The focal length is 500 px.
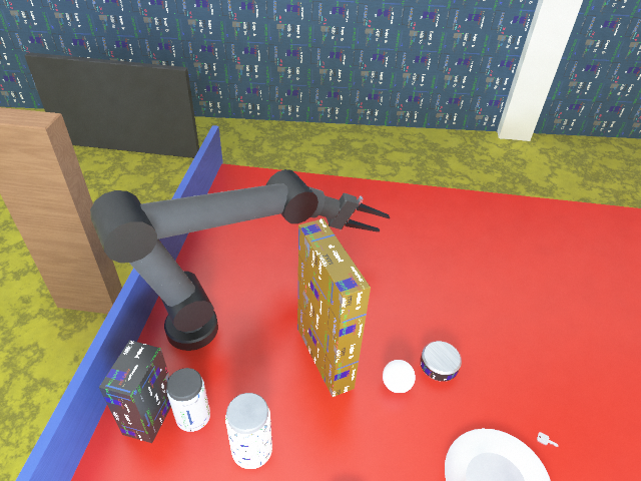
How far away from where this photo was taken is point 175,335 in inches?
42.99

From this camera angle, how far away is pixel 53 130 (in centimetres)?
151.6

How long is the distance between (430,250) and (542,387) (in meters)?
0.448

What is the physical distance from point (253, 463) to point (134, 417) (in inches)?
8.96

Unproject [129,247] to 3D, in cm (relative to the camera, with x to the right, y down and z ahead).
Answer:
(-32.3, 1.1, 85.0)

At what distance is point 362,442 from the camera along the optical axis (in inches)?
38.17

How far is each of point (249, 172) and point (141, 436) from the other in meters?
0.883

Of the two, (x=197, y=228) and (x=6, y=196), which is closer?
(x=197, y=228)

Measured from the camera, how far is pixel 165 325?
1110 millimetres

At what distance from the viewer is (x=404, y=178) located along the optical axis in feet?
9.371

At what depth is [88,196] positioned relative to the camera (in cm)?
175.5

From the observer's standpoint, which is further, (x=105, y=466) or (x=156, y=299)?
(x=156, y=299)

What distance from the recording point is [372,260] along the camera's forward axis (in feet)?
4.370

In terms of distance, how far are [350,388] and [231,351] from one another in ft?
0.895

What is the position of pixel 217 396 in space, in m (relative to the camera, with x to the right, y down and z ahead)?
(-0.210, 0.319, 1.028)

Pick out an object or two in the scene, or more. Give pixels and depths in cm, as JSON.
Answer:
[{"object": "box", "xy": [138, 391], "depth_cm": 85.2}, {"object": "jar", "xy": [188, 399], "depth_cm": 89.3}, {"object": "ball", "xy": [399, 376], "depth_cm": 100.9}]

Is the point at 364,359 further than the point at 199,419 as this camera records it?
Yes

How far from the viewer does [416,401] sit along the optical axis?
40.85 inches
